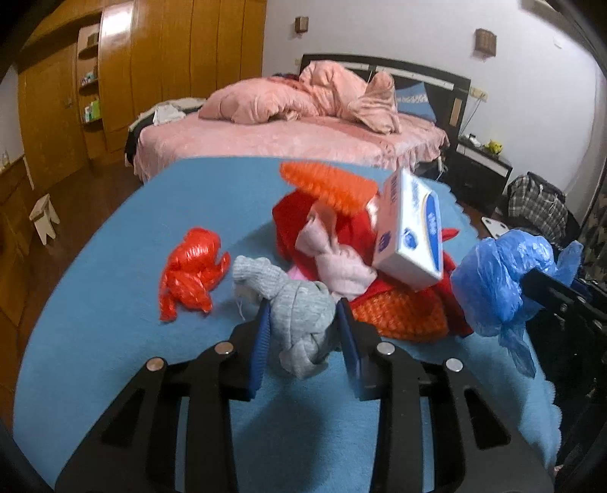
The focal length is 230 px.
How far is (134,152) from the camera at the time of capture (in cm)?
116.3

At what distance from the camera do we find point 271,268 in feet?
0.379

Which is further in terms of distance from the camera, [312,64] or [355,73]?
[355,73]

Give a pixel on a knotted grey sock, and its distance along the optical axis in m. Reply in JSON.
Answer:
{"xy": [299, 307], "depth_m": 0.103}

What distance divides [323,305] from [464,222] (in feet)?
1.154

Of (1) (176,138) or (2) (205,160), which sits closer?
(2) (205,160)

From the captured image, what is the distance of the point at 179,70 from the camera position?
6.208 ft

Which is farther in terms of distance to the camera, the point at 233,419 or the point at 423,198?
the point at 423,198

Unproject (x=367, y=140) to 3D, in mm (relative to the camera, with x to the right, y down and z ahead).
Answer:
(251, -439, 844)

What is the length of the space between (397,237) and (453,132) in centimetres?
210.9

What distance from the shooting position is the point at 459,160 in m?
1.413

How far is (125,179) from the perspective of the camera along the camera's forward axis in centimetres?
161.3

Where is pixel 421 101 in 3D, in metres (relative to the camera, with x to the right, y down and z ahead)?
(0.965, -1.228, 1.480)

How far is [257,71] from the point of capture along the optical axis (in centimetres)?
268.2

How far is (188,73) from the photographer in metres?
2.002

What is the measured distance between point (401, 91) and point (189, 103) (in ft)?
5.729

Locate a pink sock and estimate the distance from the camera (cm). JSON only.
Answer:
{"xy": [334, 258], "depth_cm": 16.9}

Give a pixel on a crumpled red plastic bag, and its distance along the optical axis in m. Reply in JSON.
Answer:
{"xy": [191, 269], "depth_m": 0.173}

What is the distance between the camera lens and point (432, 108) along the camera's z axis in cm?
155.7

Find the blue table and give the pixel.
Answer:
[113, 341]

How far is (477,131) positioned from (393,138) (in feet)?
4.231
